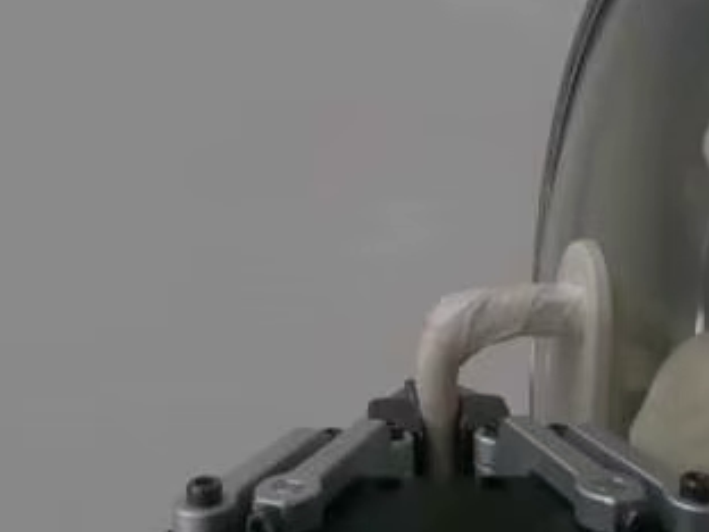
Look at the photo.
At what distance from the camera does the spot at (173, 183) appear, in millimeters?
511 mm

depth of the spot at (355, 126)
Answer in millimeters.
525 mm

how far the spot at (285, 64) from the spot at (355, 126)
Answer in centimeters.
6.5 cm

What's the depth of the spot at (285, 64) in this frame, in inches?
20.6 in

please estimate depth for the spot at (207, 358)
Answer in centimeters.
50.7 cm

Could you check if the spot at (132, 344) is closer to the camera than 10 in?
No

